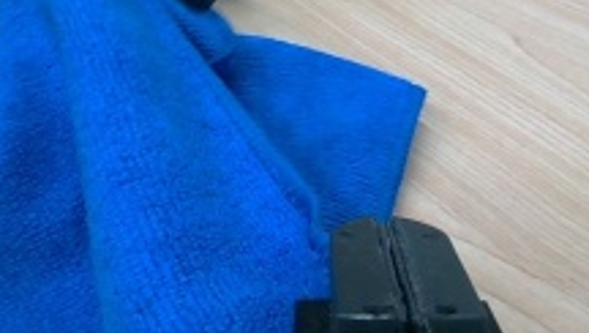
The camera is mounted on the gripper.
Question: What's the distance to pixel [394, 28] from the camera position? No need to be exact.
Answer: Approximately 10 inches.

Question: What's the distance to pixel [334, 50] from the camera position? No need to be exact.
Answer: Approximately 10 inches.

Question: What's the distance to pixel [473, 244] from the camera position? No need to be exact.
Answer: Approximately 7 inches.

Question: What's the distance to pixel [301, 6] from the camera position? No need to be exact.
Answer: Approximately 11 inches.

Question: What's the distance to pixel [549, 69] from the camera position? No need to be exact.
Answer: Approximately 9 inches.

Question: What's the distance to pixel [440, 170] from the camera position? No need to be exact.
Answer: Approximately 8 inches.

